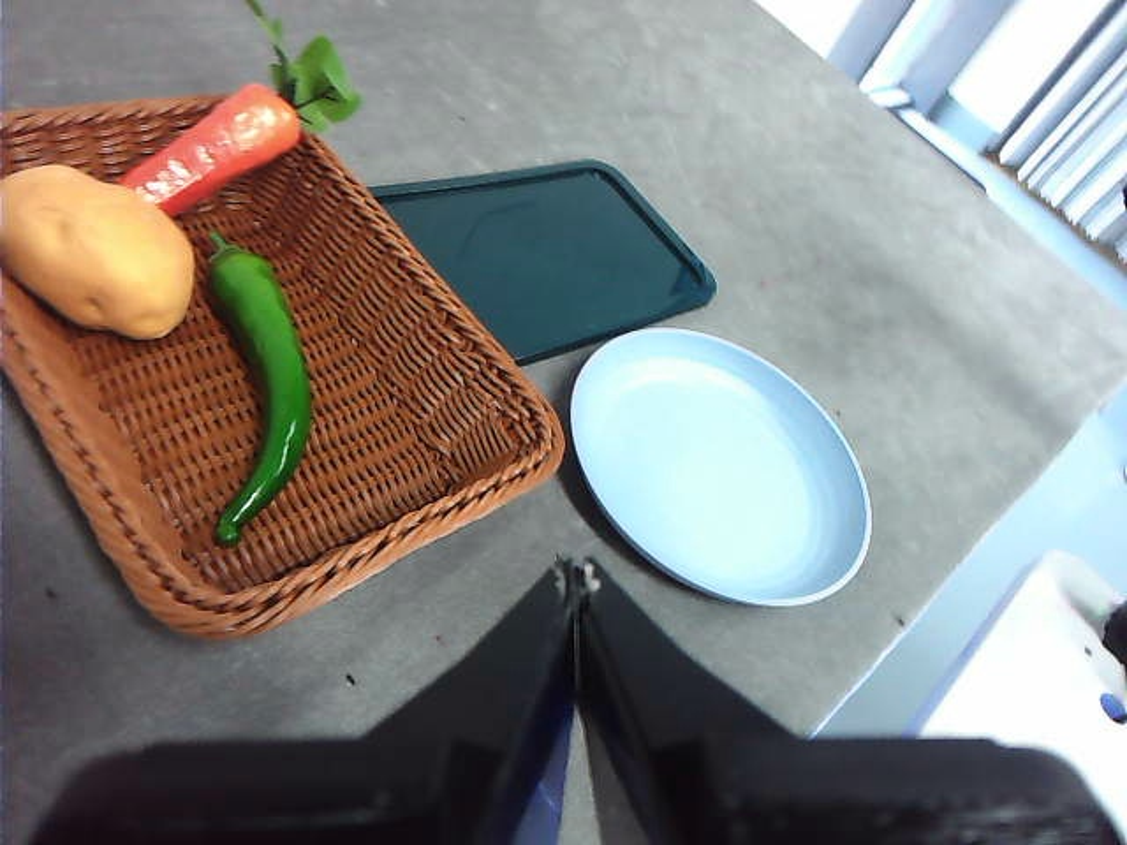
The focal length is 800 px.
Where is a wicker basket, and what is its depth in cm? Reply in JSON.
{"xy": [432, 430], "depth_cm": 42.5}
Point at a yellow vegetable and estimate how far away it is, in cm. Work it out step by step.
Location: (99, 254)
Edge pixels: (67, 317), (115, 185)
Size in the image = sqrt((115 - 67)**2 + (317 - 185)**2) = 140 px
Actual size ~ 6.4 cm
Distance = focal length * actual size / size in the image = 800 * 6.4 / 140 = 36.6 cm
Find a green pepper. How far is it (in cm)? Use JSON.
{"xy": [243, 282], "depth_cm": 39.9}
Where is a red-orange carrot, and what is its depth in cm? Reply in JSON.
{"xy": [252, 127], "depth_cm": 42.7}
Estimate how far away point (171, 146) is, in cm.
41.8
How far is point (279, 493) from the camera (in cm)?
37.5
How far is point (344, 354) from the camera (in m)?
0.435
